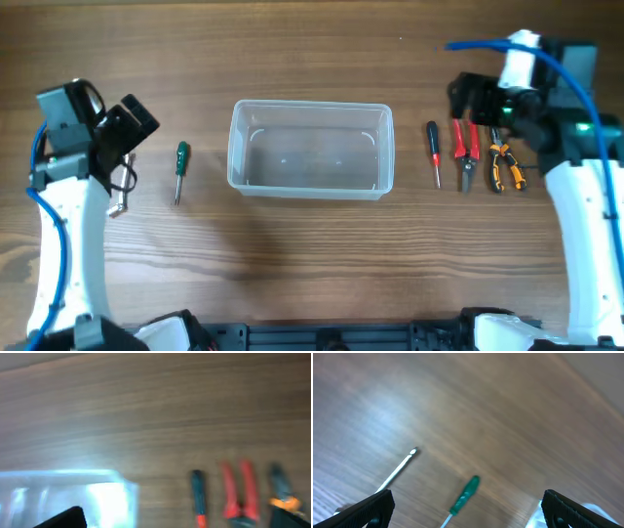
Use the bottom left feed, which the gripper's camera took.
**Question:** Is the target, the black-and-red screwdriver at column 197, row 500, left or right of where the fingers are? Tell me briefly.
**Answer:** Should be right.

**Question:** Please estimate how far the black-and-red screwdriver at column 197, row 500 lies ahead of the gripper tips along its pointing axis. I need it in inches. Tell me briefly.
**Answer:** Approx. 7.4 inches.

